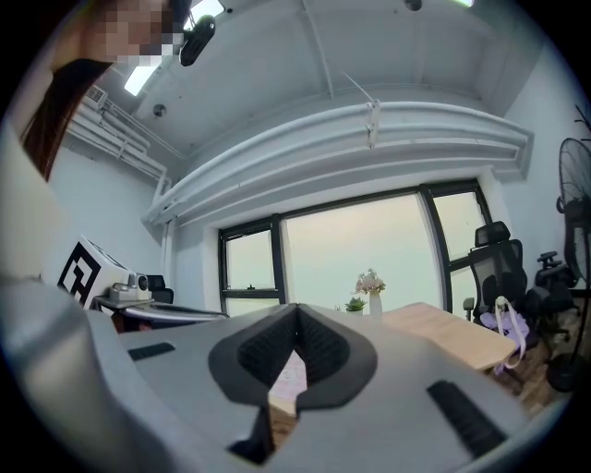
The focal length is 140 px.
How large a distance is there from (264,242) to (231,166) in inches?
37.26

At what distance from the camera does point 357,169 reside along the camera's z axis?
116.3 cm

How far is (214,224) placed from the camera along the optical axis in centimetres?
167.6

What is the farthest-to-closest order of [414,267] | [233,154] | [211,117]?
1. [211,117]
2. [414,267]
3. [233,154]

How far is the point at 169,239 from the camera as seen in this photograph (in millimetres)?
1647

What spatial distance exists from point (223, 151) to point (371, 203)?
81.61 inches

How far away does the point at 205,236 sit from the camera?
1.661 meters

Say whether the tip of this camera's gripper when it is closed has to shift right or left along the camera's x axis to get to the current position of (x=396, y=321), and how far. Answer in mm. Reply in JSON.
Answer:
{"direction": "right", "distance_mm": 584}

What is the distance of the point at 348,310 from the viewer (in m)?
0.783

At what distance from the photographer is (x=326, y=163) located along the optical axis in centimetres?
121.5

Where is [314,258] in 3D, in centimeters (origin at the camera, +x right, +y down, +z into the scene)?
(17.2, 24.0, 149.9)

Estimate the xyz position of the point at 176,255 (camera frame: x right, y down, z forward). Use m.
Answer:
(-1.908, 0.302, 1.773)

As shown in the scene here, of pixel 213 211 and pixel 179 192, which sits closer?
pixel 179 192

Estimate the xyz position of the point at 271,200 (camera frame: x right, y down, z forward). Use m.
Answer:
(-0.271, -0.369, 1.385)

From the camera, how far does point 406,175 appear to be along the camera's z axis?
1.031 meters

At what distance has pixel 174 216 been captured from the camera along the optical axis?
5.210 ft

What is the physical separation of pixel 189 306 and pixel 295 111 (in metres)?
2.946

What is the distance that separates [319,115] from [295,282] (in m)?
1.525

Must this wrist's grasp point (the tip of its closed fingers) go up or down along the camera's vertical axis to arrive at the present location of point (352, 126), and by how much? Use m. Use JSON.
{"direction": "up", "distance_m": 0.823}

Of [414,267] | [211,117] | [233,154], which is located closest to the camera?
[233,154]

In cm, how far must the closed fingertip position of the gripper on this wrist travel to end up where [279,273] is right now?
143.1

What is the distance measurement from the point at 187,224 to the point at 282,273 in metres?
1.664

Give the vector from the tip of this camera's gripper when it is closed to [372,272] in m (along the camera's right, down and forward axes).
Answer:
(0.453, 0.164, 0.666)

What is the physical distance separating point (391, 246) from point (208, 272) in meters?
2.169

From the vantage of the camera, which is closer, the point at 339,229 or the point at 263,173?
the point at 263,173

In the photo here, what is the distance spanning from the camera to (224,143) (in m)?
1.720
